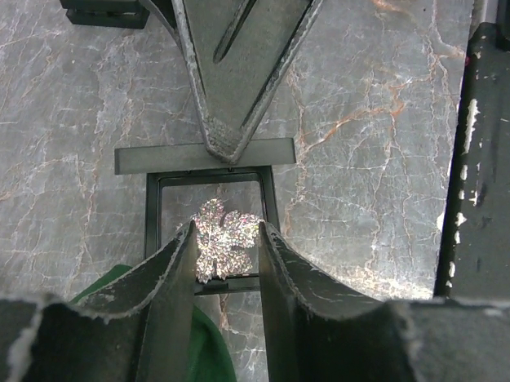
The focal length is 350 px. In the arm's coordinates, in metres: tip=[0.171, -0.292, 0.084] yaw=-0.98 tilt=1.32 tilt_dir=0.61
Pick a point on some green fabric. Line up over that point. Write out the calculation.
Green fabric: at (210, 366)
Where the gripper would land: (233, 245)
Error right in the picture ≈ -0.017 m
Error up in the picture ≈ -0.054 m
Picture right, in the arm's axes = (cos(yaw), sin(yaw)) = (cos(-0.98), sin(-0.98)) = (0.557, -0.830)
Picture up, in the arm's axes = (-sin(yaw), cos(yaw)) = (0.830, 0.557)
Move = error right × picture right + error up × picture up = -0.017 × (0.557, -0.830) + (-0.054) × (0.830, 0.557) = (-0.054, -0.016) m
New position = tip + move = (0.171, -0.292) + (-0.054, -0.016) = (0.117, -0.308) m
Length of the move = √((-0.054)² + (-0.016)²) = 0.056 m
Lined up before the move (within 0.02 m)? 0.056 ≥ 0.02, so no
